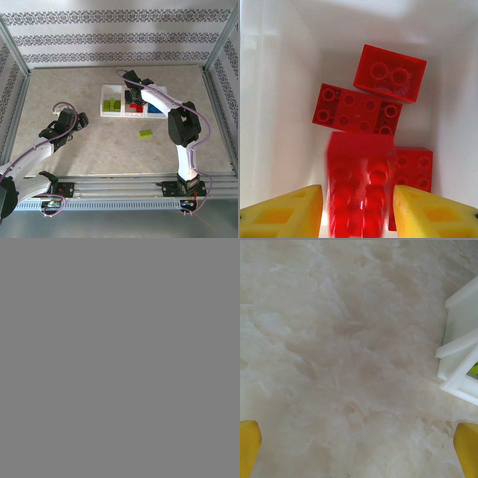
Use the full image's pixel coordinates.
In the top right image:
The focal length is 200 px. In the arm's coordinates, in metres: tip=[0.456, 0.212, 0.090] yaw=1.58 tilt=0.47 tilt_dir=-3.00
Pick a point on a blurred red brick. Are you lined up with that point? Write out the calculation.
Blurred red brick: pixel (359, 158)
Spot straight below the gripper: (358, 194)
Gap right in the picture ≈ 0.001 m
Gap up in the picture ≈ 0.019 m
Picture right, in the arm's axes = (cos(yaw), sin(yaw)) = (cos(1.58), sin(1.58)) = (-0.009, 1.000)
Picture up, in the arm's axes = (-sin(yaw), cos(yaw)) = (-1.000, -0.009)
Move = gap right · picture right + gap up · picture up = 0.001 · (-0.009, 1.000) + 0.019 · (-1.000, -0.009) = (-0.019, 0.001) m
Goal = tip + move = (0.456, 0.212) + (-0.019, 0.001) = (0.437, 0.213) m
Distance to move = √((-0.019)² + 0.001²) = 0.019 m
Lined up (within 0.02 m)? 0.019 < 0.02, so yes
